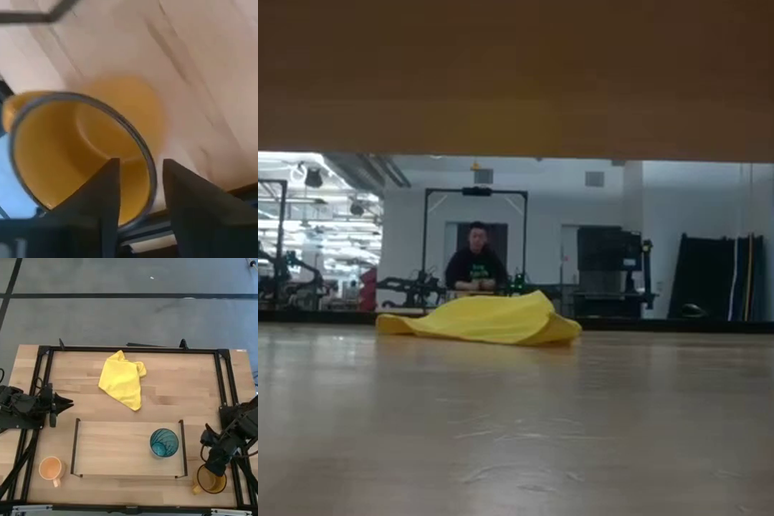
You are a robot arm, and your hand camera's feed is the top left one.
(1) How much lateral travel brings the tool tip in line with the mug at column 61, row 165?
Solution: left 6.4 cm
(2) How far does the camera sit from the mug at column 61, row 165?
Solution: approximately 19.7 cm
